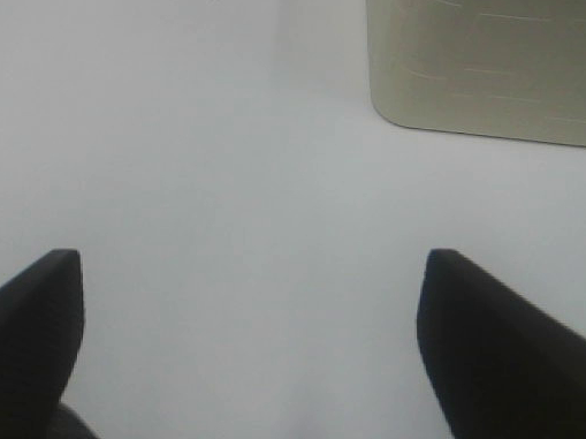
**Advance the TCP 200 mm along its approach direction: would it remain short of the ribbed beige bin at pixel column 494, row 24?**
Yes

**how far left right up down to get on the ribbed beige bin at pixel column 494, row 24
I need it in mm.**
right: 164, then up: 9

